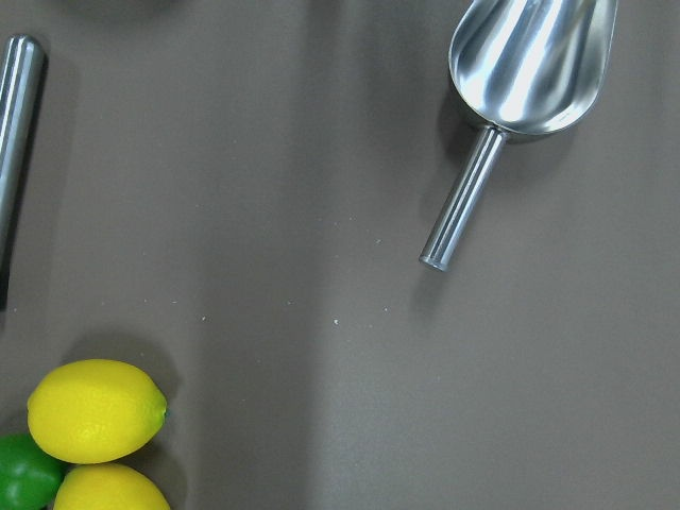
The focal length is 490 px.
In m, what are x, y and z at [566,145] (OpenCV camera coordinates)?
(0.156, -0.075, 0.341)

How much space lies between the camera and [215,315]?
1.177 feet

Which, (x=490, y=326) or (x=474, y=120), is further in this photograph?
(x=490, y=326)

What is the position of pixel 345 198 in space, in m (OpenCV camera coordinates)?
(0.003, -0.040, 0.351)

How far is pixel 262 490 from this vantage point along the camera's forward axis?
14.12 inches

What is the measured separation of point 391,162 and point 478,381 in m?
0.168

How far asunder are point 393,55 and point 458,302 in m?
0.180

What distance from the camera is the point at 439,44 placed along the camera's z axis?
13.60 inches

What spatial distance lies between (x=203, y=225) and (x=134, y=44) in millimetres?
143

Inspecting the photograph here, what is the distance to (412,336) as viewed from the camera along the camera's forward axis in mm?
350

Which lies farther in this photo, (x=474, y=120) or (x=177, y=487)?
(x=177, y=487)

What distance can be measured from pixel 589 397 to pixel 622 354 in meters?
0.038

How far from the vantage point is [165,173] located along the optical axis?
35.9 cm

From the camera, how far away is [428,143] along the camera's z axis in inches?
13.66

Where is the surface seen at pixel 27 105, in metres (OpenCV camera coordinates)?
(-0.225, -0.106, 0.351)

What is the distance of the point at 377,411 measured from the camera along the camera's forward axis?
1.156 ft

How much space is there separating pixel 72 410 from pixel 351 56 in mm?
299

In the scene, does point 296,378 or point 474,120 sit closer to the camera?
point 474,120

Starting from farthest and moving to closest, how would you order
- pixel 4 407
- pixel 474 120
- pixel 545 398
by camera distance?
1. pixel 4 407
2. pixel 545 398
3. pixel 474 120

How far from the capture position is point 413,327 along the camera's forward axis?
0.350 meters

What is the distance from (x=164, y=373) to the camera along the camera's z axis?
36.2 centimetres

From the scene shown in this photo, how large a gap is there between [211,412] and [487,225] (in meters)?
0.240

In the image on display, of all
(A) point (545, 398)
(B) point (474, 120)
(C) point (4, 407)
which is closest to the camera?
(B) point (474, 120)
